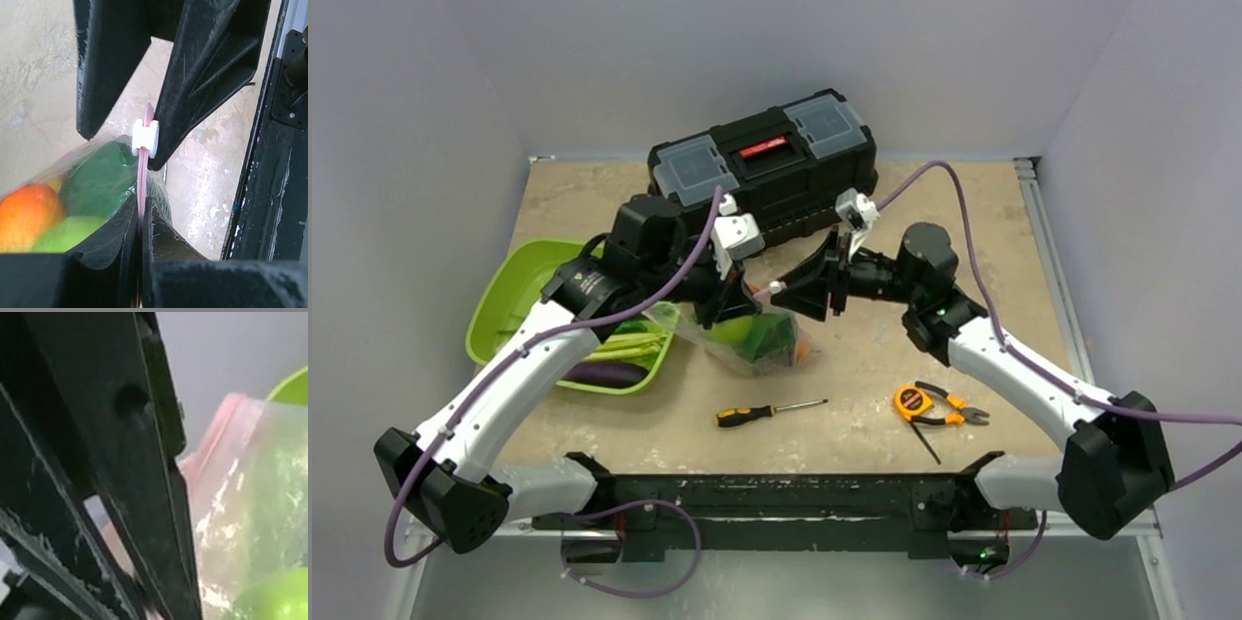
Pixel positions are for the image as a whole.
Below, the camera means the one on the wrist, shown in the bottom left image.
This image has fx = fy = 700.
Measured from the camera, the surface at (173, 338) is 72.3 cm away.
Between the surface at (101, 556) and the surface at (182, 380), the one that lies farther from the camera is the surface at (182, 380).
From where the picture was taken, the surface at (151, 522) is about 15.8 cm away.
